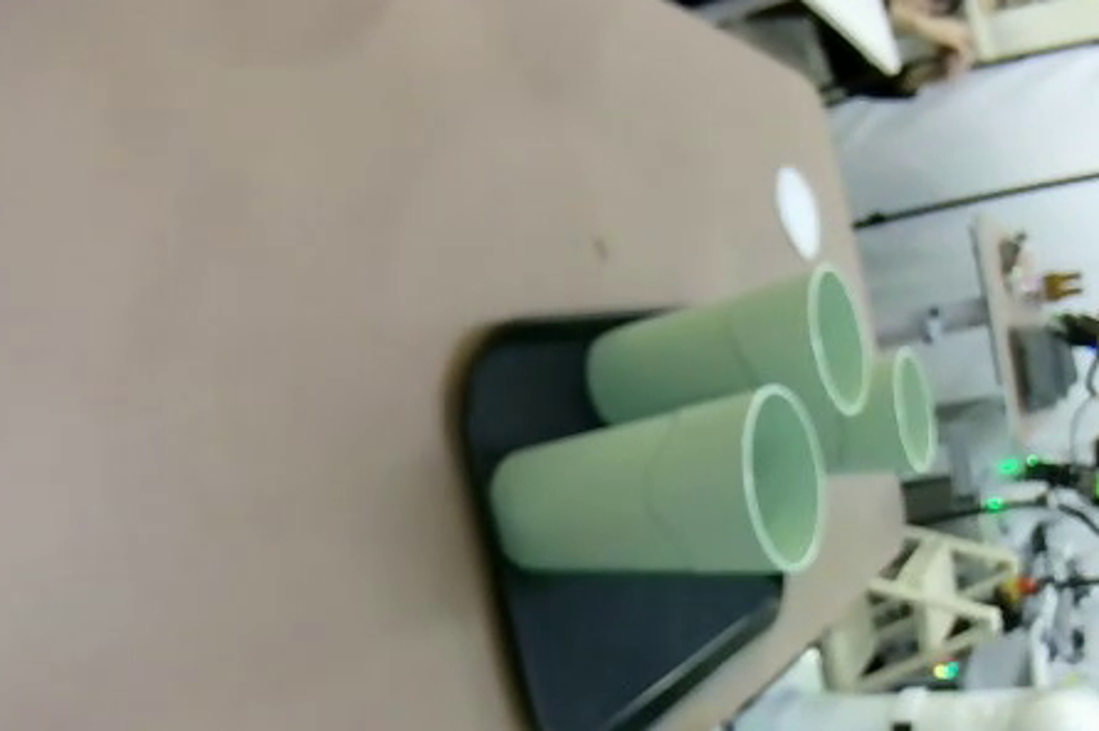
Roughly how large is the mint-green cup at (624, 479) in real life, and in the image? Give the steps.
Physical span ~ 17.2 cm
Opposite edges: (492, 479), (823, 479)
Apparent span = 823 - 492 = 331 px
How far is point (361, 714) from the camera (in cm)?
38.9
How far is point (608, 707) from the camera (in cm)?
54.7
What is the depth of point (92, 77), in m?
0.294
